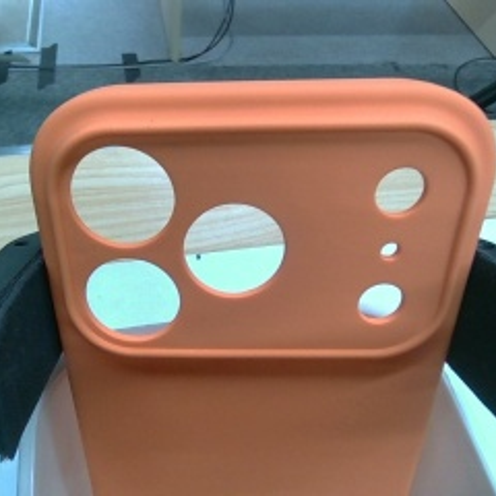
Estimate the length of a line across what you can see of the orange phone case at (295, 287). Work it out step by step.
Real span ≈ 7.0 cm
Edge pixels: (52, 287), (463, 287)
Apparent span = 463 - 52 = 411 px
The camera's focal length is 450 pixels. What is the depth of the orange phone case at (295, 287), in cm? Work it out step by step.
Distance = focal length × real span / apparent span = 450 × 7.0 / 411 = 7.7 cm
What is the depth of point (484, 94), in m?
1.262
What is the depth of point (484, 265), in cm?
7.4
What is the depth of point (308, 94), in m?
0.062
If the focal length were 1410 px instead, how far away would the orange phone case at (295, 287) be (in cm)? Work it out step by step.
Distance = focal length × real span / apparent span = 1410 × 7.0 / 411 = 24.0 cm
